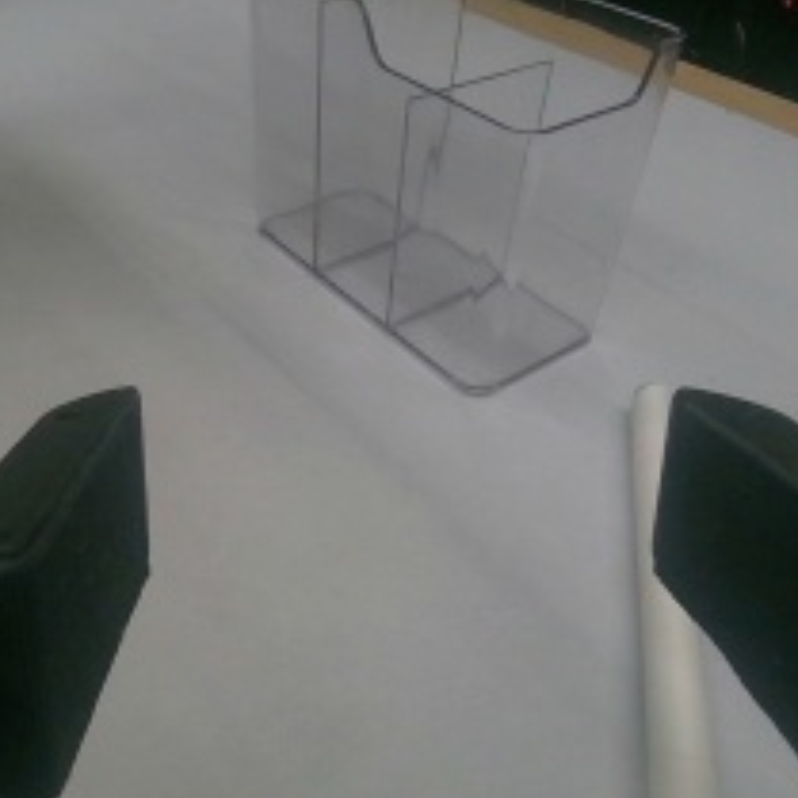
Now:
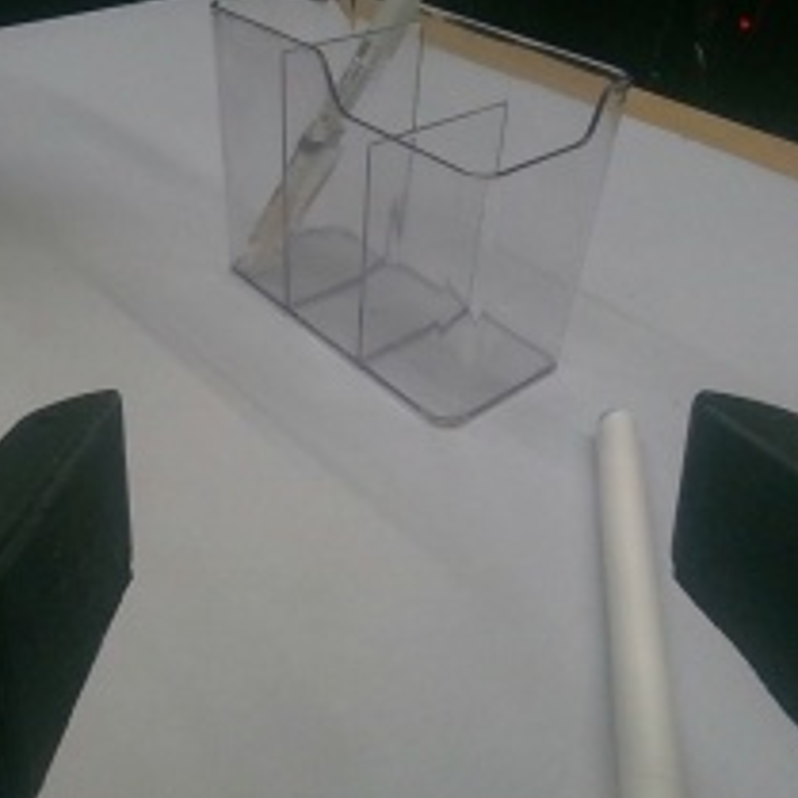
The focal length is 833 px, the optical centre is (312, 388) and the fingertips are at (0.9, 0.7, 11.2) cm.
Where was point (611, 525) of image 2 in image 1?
[644, 500]
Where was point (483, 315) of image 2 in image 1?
[517, 284]
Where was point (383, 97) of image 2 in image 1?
[424, 51]
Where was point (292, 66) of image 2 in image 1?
[330, 17]
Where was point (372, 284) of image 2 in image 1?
[403, 250]
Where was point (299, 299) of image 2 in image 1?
[328, 262]
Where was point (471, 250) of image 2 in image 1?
[508, 216]
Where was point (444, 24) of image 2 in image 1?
out of view
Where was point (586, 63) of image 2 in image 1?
[634, 17]
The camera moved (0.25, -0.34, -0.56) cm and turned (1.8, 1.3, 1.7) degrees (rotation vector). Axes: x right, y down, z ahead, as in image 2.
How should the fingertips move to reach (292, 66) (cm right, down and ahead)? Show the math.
In image 1: (330, 17)
Lens distortion: small, but the shift is too small to rely on once the turn is undone
Depth by eye ≈ 24.8 cm
Right of the camera = (x - centre x) × depth / focal length = (292 - 312) × 24.8 / 833 = -0.6 cm
Down from the camera = (y - centre y) × depth / focal length = (66 - 388) × 24.8 / 833 = -9.6 cm
Offset = (right, down, depth) - fingertips = (-0.6, -9.6, 24.8) - (0.9, 0.7, 11.2) = (-1.5, -10.3, 13.6) cm
Between the fingers? no
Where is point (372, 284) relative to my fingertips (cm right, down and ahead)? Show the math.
In image 1: (403, 250)
Lens distortion: small, but the shift is too small to rely on once the turn is undone
Depth by eye ≈ 26.1 cm
Right of the camera = (x - centre x) × depth / focal length = (372 - 312) × 26.1 / 833 = 1.9 cm
Down from the camera = (y - centre y) × depth / focal length = (284 - 388) × 26.1 / 833 = -3.3 cm
Offset = (right, down, depth) - fingertips = (1.9, -3.3, 26.1) - (0.9, 0.7, 11.2) = (1.0, -4.0, 14.9) cm
Between the fingers? no
